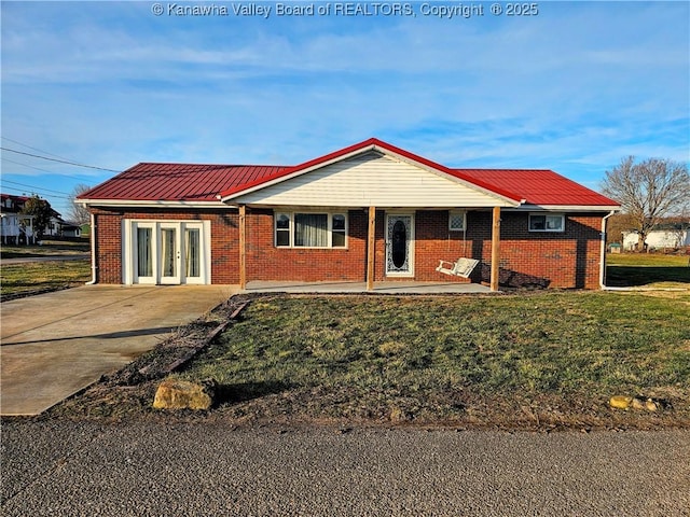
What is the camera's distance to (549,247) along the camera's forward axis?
15727mm

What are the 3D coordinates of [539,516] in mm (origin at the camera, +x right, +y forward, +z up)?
(1154, 2984, -1531)

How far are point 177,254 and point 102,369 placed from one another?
979 cm

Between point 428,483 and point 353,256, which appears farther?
point 353,256

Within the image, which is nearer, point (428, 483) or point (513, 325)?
point (428, 483)

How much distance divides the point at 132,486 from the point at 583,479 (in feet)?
9.95

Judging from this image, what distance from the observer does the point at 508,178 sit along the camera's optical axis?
18.5m

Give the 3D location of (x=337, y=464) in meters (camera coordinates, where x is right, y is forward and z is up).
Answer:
(-0.05, 3.64, -1.49)

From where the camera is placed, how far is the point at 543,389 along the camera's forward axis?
17.7 ft

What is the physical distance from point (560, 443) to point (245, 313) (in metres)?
7.25

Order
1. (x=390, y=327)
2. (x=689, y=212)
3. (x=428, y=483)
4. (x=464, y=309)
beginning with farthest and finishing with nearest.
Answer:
(x=689, y=212)
(x=464, y=309)
(x=390, y=327)
(x=428, y=483)

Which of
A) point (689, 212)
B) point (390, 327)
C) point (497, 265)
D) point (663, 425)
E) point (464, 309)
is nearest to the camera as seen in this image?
point (663, 425)

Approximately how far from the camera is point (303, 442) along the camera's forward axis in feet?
13.3

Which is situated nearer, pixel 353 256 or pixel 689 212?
pixel 353 256

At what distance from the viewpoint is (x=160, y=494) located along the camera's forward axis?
3.20 m

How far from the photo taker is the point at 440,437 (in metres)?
4.15

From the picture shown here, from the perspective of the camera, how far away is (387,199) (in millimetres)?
13227

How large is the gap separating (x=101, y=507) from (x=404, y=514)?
183 centimetres

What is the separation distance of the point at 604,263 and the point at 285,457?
14932 millimetres

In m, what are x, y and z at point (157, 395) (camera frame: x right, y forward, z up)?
(-1.81, 4.86, -1.33)

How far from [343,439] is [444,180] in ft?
33.5

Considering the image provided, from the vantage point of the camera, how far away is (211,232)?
15.6 metres

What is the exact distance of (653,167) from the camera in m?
52.9
